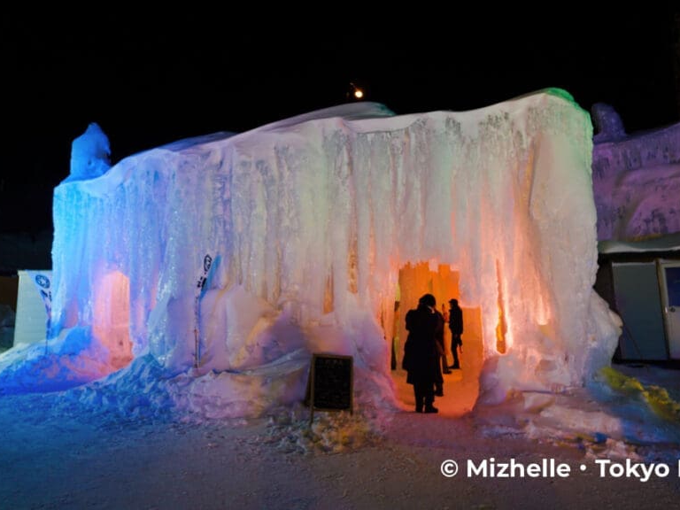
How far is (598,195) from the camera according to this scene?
1323cm

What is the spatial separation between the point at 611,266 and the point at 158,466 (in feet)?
32.3

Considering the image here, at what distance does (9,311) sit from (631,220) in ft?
71.4

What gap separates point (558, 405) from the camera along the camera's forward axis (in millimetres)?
5304

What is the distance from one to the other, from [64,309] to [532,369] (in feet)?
31.8

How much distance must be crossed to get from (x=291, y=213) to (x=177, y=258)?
2.31 m

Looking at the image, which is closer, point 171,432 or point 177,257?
point 171,432

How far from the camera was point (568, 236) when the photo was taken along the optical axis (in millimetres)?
6126

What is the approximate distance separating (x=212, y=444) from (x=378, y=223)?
13.7 ft

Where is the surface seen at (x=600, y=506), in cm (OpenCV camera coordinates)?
(178, 172, 320)

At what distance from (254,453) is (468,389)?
4.47 metres

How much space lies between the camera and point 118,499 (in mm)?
3296

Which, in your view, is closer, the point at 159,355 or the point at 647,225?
the point at 159,355

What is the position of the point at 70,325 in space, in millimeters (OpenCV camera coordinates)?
(-6082, 1584, 10214)

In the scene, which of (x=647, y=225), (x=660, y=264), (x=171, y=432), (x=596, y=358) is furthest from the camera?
(x=647, y=225)

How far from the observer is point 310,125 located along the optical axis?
7.31 meters

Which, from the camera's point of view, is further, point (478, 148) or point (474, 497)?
point (478, 148)

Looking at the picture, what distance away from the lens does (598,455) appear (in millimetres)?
4234

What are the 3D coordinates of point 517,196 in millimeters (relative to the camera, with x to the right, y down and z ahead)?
(2547, -848, 6681)

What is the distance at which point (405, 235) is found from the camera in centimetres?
758

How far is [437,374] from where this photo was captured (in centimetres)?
602

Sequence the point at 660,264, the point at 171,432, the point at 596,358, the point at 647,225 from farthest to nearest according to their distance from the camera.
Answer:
the point at 647,225 > the point at 660,264 > the point at 596,358 > the point at 171,432

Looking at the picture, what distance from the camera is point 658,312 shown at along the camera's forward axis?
9.69 m
